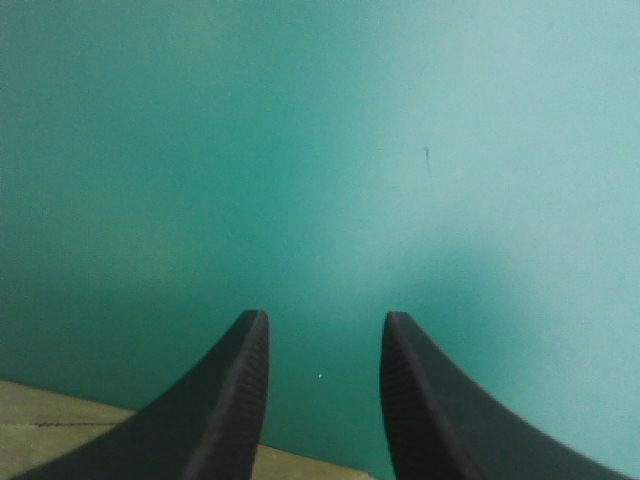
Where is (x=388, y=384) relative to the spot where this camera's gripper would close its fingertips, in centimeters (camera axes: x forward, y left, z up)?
(-1.3, -1.4, -0.5)

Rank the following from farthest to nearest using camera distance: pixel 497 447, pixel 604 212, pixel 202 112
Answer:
pixel 202 112 → pixel 604 212 → pixel 497 447

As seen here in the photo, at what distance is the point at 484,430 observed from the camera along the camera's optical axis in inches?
2.85

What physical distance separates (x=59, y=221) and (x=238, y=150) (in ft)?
0.41

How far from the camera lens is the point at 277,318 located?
0.28 m

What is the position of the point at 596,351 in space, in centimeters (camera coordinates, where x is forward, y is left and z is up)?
(23.4, -13.0, -6.3)

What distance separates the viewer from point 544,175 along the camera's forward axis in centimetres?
24.9

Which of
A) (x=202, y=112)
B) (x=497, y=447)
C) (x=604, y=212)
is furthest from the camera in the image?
(x=202, y=112)

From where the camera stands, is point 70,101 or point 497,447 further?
point 70,101

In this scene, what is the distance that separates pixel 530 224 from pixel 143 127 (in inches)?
9.10

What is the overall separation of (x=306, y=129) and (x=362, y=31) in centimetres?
6.4

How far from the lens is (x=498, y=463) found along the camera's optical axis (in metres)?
0.06

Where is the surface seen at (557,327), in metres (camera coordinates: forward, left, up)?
(0.239, -0.115, -0.053)

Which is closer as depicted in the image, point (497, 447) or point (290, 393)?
point (497, 447)

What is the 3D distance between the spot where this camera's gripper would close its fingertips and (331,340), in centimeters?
14.8

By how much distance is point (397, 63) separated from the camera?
0.27 meters

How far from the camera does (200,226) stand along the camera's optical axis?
0.961 ft

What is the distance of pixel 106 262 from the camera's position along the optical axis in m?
0.30

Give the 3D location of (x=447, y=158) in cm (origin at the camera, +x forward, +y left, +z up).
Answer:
(26.2, -6.8, 3.1)

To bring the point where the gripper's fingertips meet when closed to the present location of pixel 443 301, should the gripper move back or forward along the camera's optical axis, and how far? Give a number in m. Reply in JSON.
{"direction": "forward", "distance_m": 0.132}

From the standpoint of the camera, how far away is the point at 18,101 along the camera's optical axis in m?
0.33

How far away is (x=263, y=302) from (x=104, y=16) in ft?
0.70

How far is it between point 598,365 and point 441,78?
162 millimetres

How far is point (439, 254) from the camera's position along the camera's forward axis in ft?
0.84

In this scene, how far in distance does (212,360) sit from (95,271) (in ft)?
0.80

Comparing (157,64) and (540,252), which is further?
(157,64)

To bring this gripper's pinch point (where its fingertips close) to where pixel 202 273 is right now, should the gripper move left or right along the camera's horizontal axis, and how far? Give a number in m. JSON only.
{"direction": "left", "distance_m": 0.069}
